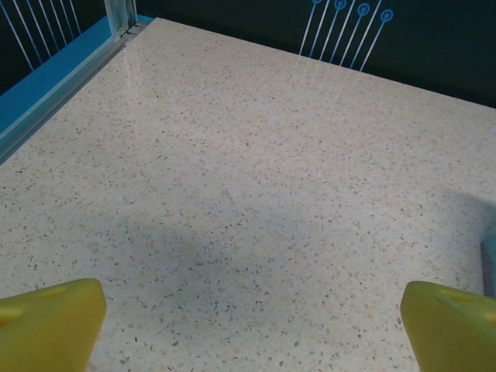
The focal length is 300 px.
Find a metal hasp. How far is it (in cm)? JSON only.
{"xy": [121, 11], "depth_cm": 51.8}
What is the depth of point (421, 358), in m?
0.084
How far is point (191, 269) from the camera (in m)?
0.257
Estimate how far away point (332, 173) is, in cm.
35.2
